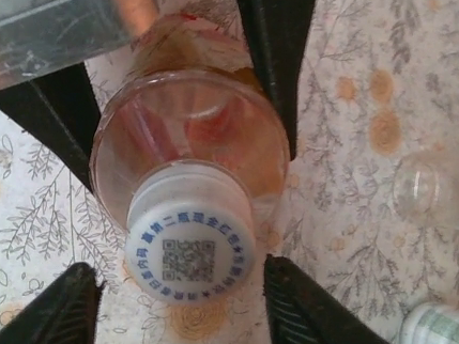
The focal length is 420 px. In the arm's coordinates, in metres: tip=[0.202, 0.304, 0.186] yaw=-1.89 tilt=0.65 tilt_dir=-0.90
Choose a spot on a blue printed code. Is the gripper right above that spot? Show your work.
Blue printed code: pixel (189, 248)
Spot straight below the gripper: (180, 278)
Offset right in the image ≈ -0.002 m
Offset up in the image ≈ 0.009 m
Image right, in the arm's axes = (cos(yaw), sin(yaw)) = (cos(-1.89), sin(-1.89)) = (-0.314, -0.949)
Image up, in the arm's axes = (-sin(yaw), cos(yaw)) = (0.949, -0.314)
Move = offset right × image right + offset up × image up = -0.002 × (-0.314, -0.949) + 0.009 × (0.949, -0.314) = (0.009, -0.001) m
Goal = tip + move = (0.202, 0.304) + (0.009, -0.001) = (0.211, 0.303) m
Distance to move = √(0.009² + (-0.001)²) = 0.009 m
Lined up (within 0.02 m)? 0.009 < 0.02, so yes
